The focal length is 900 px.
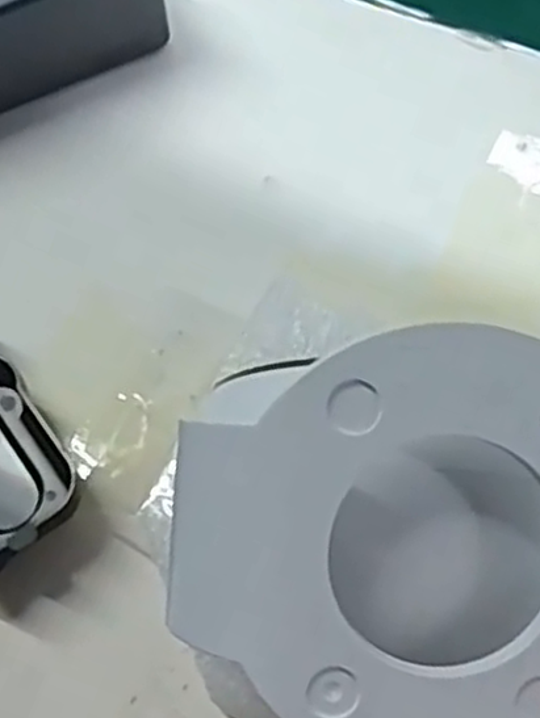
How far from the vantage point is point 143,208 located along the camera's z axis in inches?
14.82

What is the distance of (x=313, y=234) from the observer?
1.192 ft

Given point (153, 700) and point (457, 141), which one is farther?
point (457, 141)

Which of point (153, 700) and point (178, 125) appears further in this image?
point (178, 125)

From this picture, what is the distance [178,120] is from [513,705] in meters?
0.294

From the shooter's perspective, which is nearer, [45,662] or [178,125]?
[45,662]

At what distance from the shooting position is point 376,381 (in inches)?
6.92

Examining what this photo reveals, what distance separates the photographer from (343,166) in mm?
382

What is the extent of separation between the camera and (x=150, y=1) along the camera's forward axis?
39.3 centimetres

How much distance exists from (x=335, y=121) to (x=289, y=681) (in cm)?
27.6

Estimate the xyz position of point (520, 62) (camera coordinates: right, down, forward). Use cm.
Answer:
(11.0, -12.7, 40.1)

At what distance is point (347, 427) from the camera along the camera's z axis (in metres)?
0.175

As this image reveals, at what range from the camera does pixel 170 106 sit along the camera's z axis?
400 millimetres

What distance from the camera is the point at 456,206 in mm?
369

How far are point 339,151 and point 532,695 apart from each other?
26.2cm

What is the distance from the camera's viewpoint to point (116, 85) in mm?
406

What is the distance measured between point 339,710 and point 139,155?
0.901ft

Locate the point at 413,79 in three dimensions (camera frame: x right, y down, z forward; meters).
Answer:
(0.063, -0.120, 0.402)

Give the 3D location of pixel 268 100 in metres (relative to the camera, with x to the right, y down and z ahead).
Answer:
(0.000, -0.110, 0.403)

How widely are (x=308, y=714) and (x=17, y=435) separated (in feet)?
0.587

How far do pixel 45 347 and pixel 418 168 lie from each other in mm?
168
